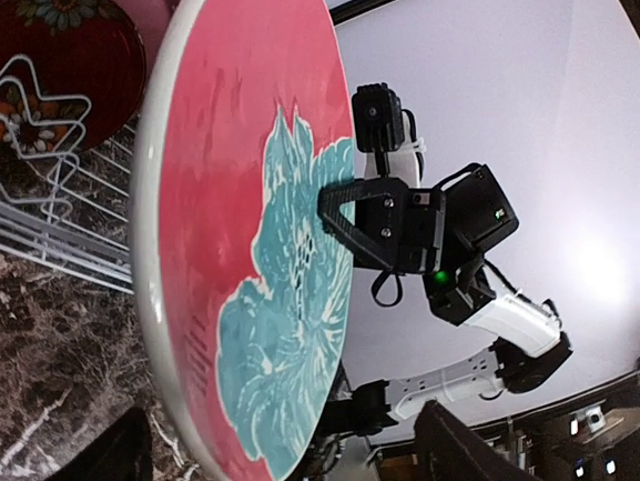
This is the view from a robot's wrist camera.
Input: Should a planner that only sees the left half of the picture be able to grasp the red floral plate at pixel 83,48?
Output: yes
Input: Which image half, right or left, should the arm drop a lid in so it is on the other side from the part of the dish rack at pixel 52,209?
Output: right
Input: Would shoving the red floral plate at pixel 83,48 rightward bring it closer to the middle of the picture?
Output: yes
